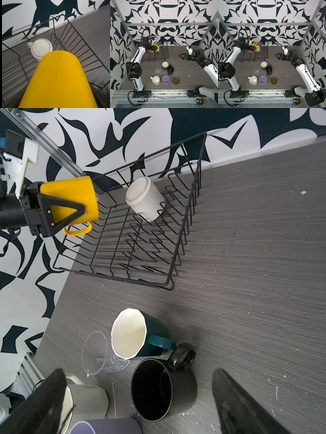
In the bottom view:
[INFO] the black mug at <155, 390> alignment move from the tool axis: 25 mm to the right and 256 mm down
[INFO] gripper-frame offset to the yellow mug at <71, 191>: 133 mm to the left, 61 mm up and 299 mm forward
